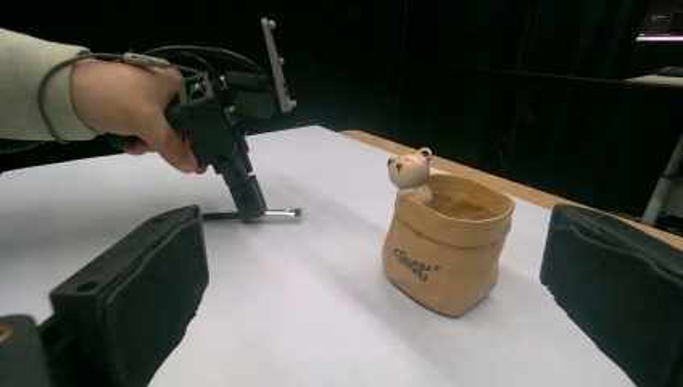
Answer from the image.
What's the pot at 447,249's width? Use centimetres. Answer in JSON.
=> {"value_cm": 7.6}
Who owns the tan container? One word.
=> Unknown
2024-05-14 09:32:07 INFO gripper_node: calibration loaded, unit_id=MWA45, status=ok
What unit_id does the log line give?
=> The unit_id is MWA45.
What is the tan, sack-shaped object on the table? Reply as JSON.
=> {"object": "pot"}
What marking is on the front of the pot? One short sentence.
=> It has dark, stylized lettering on its front.
